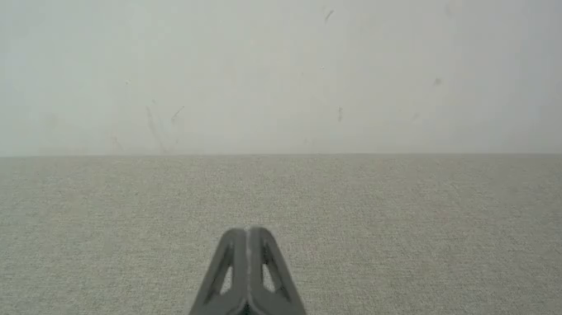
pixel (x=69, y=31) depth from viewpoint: 50.7 cm.
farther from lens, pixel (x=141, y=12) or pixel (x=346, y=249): Pixel (x=141, y=12).
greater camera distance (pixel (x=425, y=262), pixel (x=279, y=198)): Pixel (x=279, y=198).
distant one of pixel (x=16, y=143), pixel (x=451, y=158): Pixel (x=16, y=143).
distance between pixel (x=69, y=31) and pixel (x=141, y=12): 9.6 cm.
